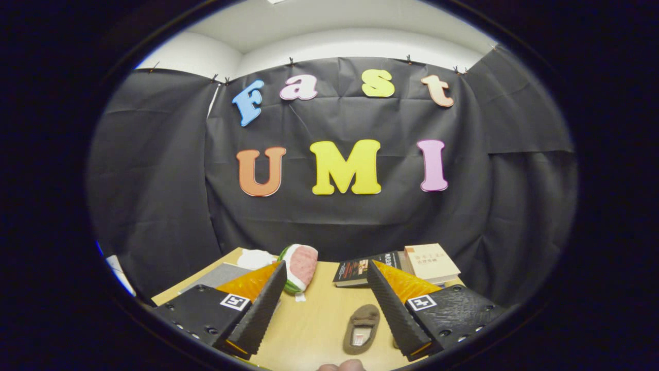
[request] Find a dark book and give the pixel.
[reply] column 355, row 271
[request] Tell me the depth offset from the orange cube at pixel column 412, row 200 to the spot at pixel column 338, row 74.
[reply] I don't see any orange cube in this image.
[request] Please determine whether the spot at pixel column 407, row 171 is closer to the camera than the cream-covered book.
[reply] No
[request] Where along the depth axis is the spot at pixel column 201, row 145, counting from the camera?
[reply] 865 mm
